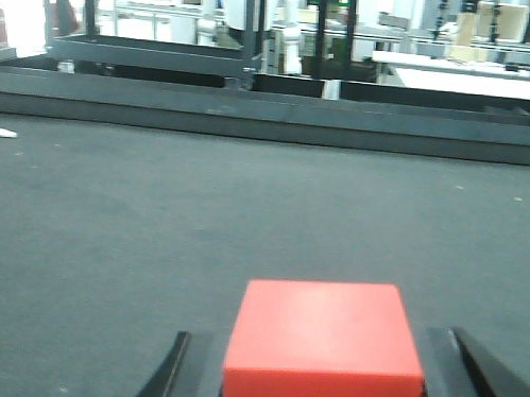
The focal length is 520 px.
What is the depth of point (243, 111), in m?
1.05
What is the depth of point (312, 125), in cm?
106.1
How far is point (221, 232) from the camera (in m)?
0.67
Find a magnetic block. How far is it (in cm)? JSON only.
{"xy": [322, 394], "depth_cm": 9.4}
